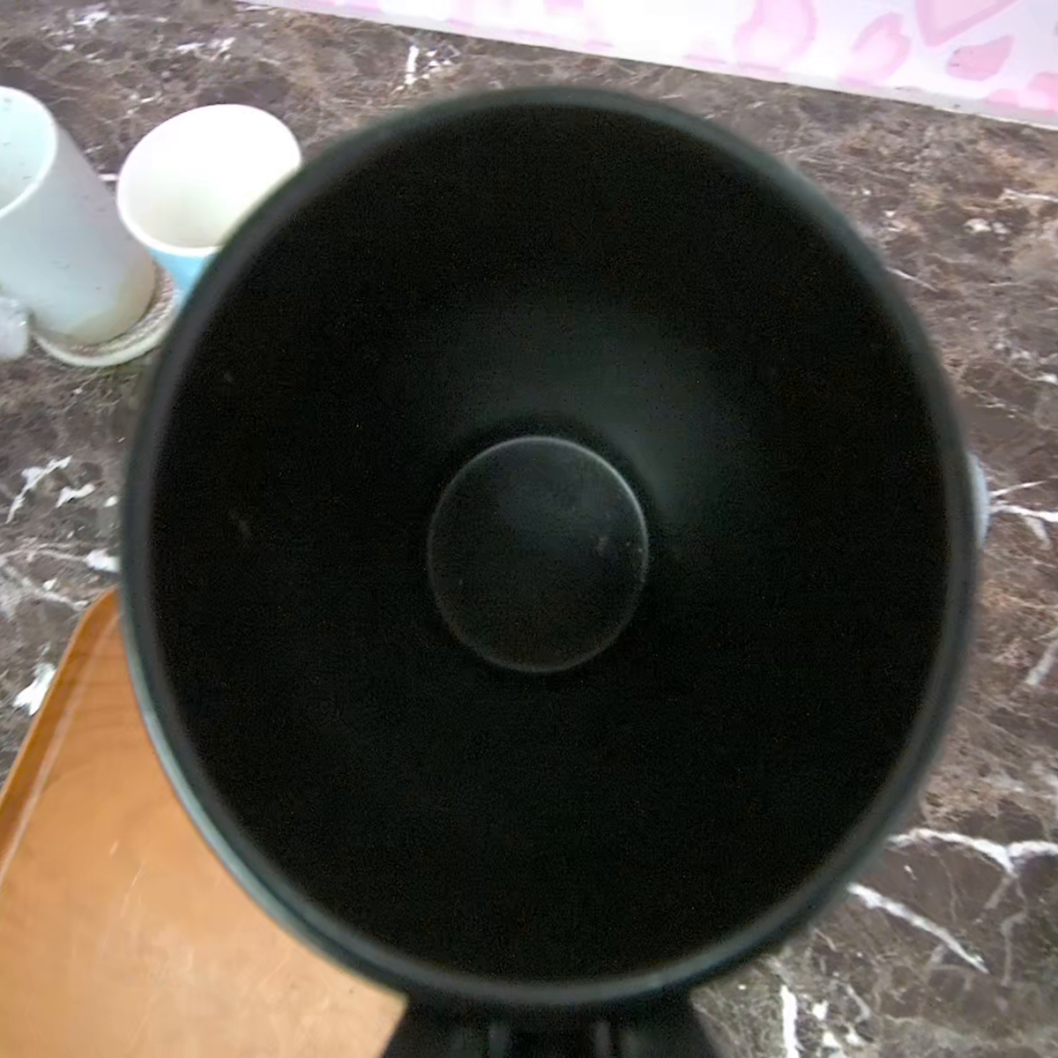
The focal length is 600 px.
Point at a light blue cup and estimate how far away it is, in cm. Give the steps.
Position in the image: (214, 160)
Opposite edges: (141, 242), (257, 109)
Size in pixels = sqrt((257 - 141)^2 + (242 - 109)^2) = 176 px
Actual size ≈ 8.2 cm
Depth = focal length * actual size / size in pixels = 600 * 8.2 / 176 = 28.0 cm
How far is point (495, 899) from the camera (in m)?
0.073
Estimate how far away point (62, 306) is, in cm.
32.6
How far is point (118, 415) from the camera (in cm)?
36.1
